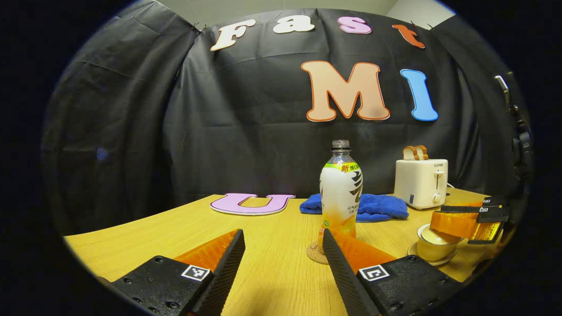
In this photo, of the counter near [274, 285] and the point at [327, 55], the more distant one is the point at [327, 55].
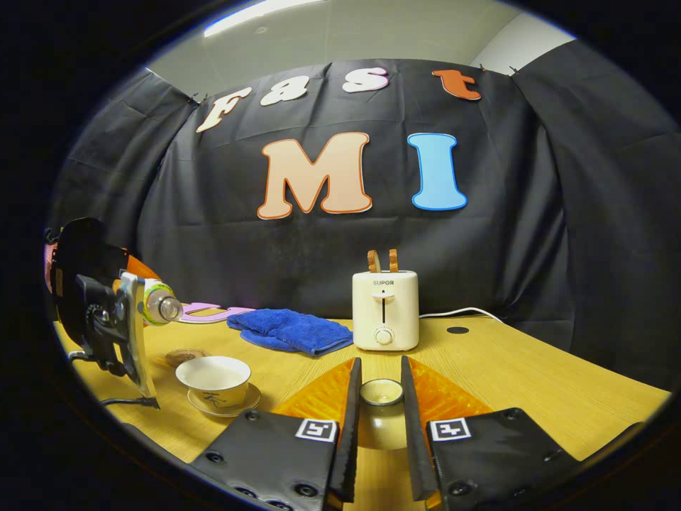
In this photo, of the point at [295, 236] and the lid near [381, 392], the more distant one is the point at [295, 236].
